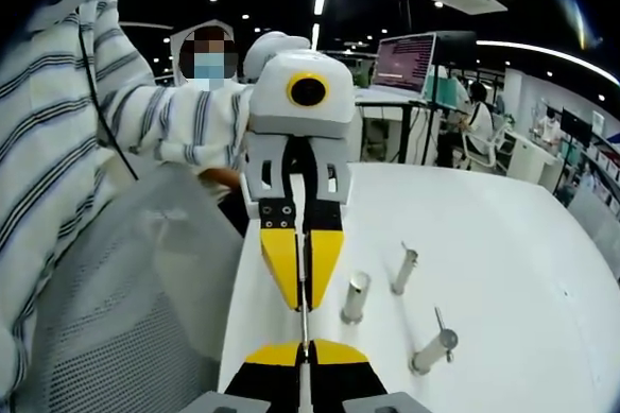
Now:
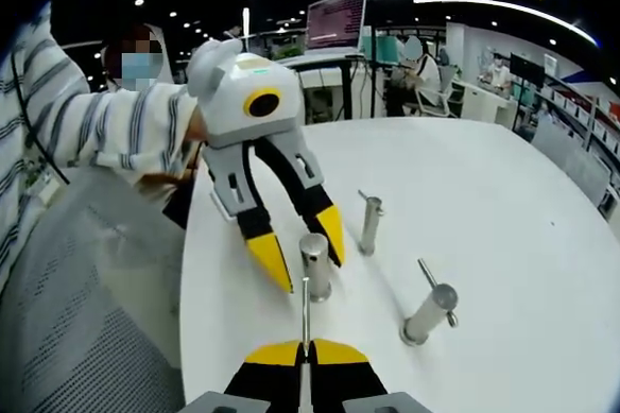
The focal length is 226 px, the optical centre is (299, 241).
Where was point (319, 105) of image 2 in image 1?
[374, 135]
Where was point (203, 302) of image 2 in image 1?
[252, 304]
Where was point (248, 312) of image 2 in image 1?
[291, 321]
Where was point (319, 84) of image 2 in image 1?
[378, 116]
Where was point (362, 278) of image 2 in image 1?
[388, 313]
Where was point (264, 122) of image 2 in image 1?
moved
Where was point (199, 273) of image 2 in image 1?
[252, 279]
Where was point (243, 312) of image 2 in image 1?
[286, 320]
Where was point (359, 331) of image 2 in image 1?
[377, 355]
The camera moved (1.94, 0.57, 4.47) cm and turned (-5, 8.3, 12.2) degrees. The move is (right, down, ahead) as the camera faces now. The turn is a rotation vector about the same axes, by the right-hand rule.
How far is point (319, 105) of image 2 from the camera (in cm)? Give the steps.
Same point in image 1: (374, 135)
Lens distortion: too large to triangulate
Depth ≈ 209.3 cm
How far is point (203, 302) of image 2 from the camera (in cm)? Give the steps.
Same point in image 1: (252, 304)
Lens distortion: too large to triangulate
Depth ≈ 20.3 cm
